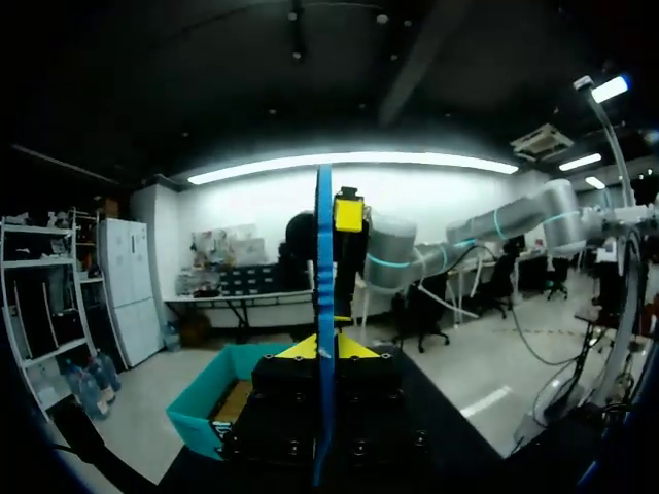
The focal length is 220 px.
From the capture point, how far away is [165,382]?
152.1cm

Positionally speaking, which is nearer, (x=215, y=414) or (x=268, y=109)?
(x=215, y=414)

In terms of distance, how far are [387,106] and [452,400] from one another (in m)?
3.186

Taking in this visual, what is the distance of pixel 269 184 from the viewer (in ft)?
10.247

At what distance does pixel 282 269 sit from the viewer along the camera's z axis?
9.095ft

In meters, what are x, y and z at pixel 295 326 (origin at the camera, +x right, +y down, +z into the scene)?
(-0.549, 1.121, 3.157)

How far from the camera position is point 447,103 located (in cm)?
237.5

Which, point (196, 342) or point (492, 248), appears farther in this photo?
point (492, 248)

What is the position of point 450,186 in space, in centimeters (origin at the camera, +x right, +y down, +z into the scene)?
(209.7, -117.1, 328.0)

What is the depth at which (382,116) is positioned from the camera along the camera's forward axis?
8.252ft

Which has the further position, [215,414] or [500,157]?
[500,157]

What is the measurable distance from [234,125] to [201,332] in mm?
3217

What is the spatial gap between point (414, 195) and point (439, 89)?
5.831 ft

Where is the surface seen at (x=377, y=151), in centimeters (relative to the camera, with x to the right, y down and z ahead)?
(63.4, -139.0, 269.8)

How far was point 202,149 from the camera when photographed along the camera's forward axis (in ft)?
9.107

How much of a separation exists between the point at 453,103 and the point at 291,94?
7.887 ft

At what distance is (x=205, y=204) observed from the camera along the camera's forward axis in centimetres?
312.1

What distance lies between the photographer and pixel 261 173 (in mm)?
3118

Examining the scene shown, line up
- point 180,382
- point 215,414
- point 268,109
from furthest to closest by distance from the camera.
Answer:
point 268,109 → point 180,382 → point 215,414

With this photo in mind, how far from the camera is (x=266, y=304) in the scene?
3138mm

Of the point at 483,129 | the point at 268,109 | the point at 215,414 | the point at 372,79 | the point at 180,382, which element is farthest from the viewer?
the point at 483,129

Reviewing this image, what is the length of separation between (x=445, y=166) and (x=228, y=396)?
412.9 centimetres

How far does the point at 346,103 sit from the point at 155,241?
3.455 m
